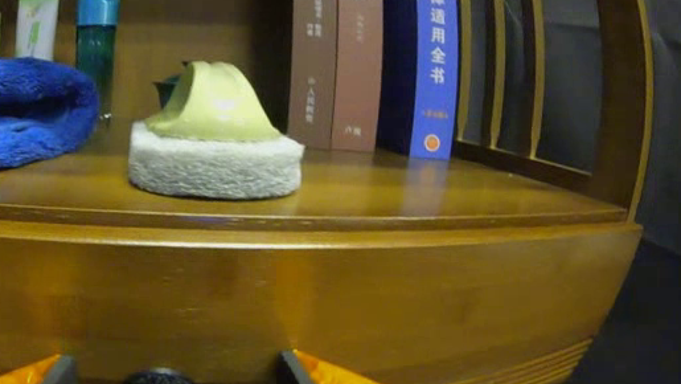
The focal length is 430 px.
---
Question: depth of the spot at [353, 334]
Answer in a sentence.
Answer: Its depth is about 146 millimetres.

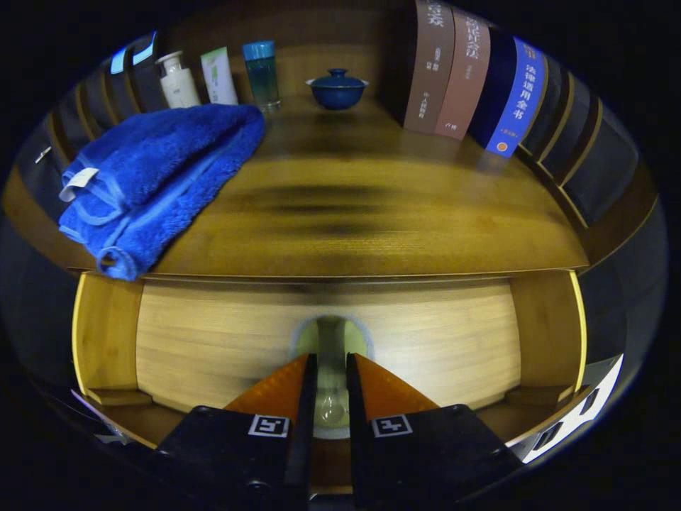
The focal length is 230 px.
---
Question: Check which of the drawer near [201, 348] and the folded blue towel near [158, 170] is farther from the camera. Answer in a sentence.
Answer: The drawer is further away.

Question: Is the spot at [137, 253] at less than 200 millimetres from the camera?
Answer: yes

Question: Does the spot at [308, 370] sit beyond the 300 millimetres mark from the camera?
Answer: no

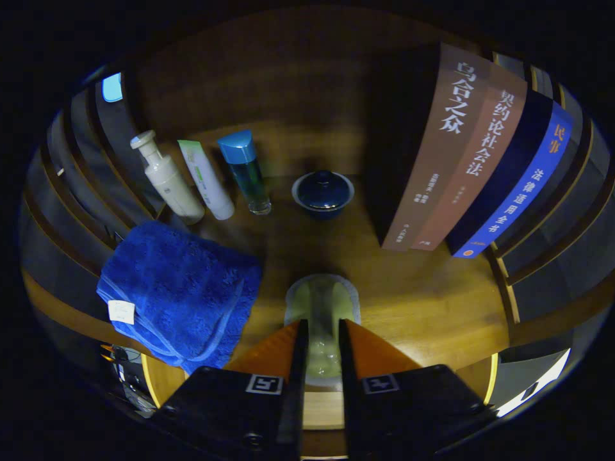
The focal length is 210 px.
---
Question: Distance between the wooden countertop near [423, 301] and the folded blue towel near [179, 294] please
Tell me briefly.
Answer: About 260 millimetres, straight-line.

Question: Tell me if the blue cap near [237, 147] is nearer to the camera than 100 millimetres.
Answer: no

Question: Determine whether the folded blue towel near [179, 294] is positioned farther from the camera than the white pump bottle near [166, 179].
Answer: no

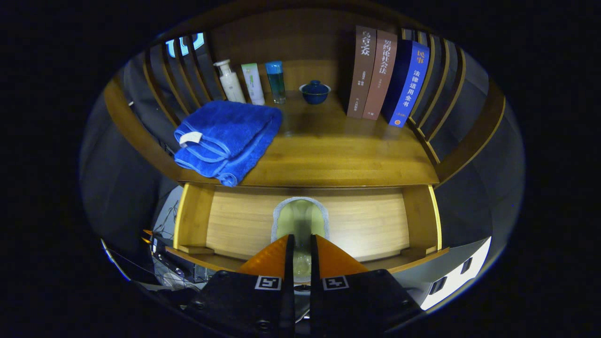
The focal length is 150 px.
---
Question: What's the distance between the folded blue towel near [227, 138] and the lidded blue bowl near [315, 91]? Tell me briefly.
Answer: Around 235 millimetres.

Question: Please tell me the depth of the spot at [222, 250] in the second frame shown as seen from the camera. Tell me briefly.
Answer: About 133 millimetres from the camera.

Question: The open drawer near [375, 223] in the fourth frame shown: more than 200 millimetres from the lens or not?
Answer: yes

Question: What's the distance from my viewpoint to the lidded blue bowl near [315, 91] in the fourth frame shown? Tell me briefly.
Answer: 309 millimetres.

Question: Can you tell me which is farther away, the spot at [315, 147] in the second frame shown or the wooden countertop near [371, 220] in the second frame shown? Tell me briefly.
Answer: Farther: the spot at [315, 147] in the second frame shown

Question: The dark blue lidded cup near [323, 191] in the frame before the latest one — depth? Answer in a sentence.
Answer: It's 245 millimetres away.

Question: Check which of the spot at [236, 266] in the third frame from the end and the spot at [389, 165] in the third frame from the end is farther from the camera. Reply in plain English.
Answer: the spot at [389, 165] in the third frame from the end

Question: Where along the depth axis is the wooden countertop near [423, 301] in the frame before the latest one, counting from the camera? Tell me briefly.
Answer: Approximately 202 millimetres.

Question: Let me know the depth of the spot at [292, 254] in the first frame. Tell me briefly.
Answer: Roughly 129 millimetres from the viewpoint.

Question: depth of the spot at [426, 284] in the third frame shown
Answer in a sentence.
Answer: Its depth is about 214 millimetres.

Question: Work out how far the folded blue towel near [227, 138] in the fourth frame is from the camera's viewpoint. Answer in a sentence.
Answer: I'd say 214 millimetres.

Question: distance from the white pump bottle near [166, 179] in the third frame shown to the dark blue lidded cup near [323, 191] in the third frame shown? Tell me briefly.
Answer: approx 206 millimetres

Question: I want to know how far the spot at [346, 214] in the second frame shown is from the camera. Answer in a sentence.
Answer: The spot at [346, 214] in the second frame shown sits about 148 millimetres away.

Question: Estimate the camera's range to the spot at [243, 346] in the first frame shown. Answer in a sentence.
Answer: It's 131 millimetres away.

